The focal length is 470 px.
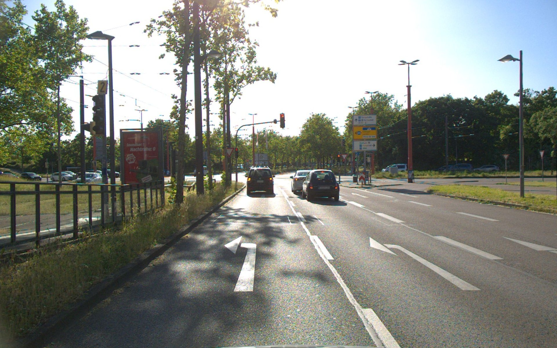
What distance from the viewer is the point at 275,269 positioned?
24.2 ft

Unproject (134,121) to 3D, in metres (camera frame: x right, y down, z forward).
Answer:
(-11.72, -3.77, 36.88)

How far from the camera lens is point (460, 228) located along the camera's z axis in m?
12.9

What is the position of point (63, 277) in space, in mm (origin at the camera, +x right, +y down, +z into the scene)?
(-2689, 1244, 5739)

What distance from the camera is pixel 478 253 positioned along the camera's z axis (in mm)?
9019

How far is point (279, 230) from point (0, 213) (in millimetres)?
10205

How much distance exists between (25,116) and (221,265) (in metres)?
51.5

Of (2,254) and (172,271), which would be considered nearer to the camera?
(2,254)

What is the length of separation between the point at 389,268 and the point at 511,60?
54.6ft

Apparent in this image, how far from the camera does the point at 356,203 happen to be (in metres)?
22.2

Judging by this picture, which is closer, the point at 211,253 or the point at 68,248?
the point at 68,248

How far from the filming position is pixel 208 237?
35.1 feet

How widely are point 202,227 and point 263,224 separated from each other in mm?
1911

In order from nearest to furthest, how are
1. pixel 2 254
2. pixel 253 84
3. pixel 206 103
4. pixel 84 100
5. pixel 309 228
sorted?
1. pixel 2 254
2. pixel 309 228
3. pixel 206 103
4. pixel 253 84
5. pixel 84 100

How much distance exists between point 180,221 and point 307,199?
45.4ft

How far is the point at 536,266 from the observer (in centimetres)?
772

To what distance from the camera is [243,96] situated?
34.2m

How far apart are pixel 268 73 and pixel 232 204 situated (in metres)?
14.4

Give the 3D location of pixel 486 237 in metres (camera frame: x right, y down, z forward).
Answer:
(4.76, 1.49, 10.95)

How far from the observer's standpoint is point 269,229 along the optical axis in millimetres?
12188

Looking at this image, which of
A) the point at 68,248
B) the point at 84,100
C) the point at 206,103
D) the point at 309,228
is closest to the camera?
the point at 68,248

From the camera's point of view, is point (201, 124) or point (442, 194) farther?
point (442, 194)

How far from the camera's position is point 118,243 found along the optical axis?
8.45 metres
